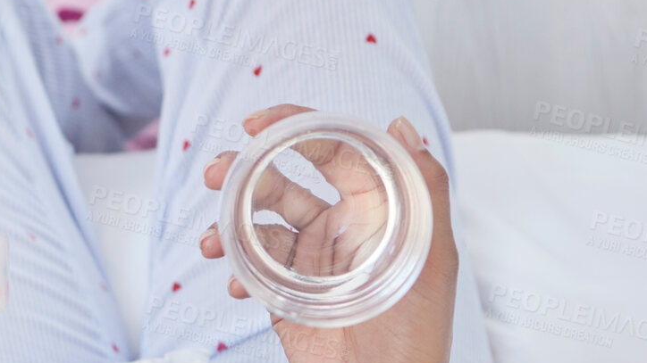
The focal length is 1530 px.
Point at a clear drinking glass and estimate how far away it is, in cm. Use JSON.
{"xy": [325, 219], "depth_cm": 65.2}
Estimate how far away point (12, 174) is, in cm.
85.6
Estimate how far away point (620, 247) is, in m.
0.930
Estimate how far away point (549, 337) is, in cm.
90.7
